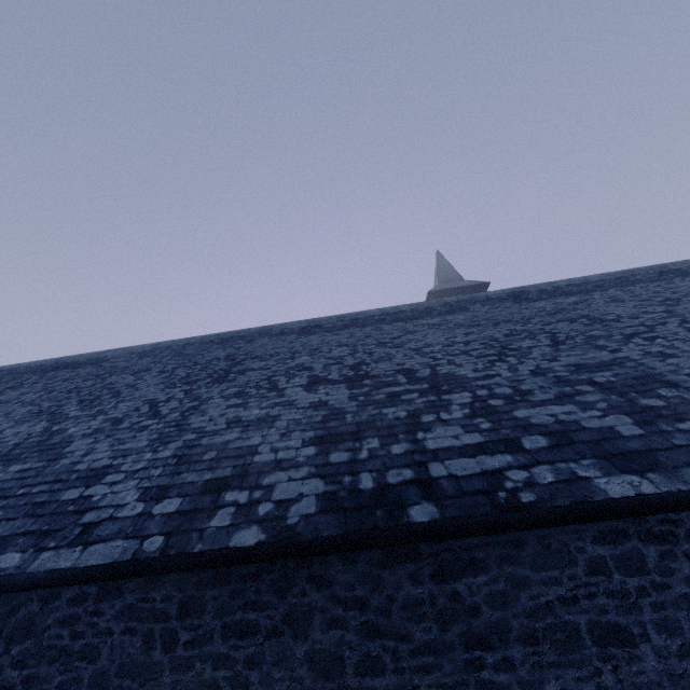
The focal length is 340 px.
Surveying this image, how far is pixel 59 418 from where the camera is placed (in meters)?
7.75

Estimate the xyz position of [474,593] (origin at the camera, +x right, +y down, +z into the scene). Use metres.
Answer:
(1.36, 2.60, 3.61)

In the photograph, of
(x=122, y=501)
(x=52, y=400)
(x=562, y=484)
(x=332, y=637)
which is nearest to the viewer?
(x=332, y=637)

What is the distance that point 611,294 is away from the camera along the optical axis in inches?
406

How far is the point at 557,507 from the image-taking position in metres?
3.67

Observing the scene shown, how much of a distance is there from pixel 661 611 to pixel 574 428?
2029mm

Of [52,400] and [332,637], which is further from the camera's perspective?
[52,400]

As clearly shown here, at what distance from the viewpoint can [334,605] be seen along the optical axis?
370 centimetres

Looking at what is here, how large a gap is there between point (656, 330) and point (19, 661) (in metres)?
11.6

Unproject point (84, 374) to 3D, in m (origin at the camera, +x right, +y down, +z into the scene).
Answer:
(-8.01, 0.91, 10.61)

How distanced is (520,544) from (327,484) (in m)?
2.31

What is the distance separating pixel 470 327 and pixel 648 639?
7198 mm

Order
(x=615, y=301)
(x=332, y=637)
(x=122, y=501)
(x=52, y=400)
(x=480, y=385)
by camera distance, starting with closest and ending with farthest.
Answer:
(x=332, y=637) < (x=122, y=501) < (x=480, y=385) < (x=52, y=400) < (x=615, y=301)

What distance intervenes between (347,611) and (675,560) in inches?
135

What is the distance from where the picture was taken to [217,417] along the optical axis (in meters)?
6.67

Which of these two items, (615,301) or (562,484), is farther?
(615,301)

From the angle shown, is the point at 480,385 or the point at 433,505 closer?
the point at 433,505

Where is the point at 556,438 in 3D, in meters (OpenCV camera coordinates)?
(2.87, 1.26, 4.68)

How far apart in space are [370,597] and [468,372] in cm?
450

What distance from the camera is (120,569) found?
3.88m

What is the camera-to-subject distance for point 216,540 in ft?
13.1

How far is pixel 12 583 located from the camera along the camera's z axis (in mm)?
3939

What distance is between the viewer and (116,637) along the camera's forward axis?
12.4 ft
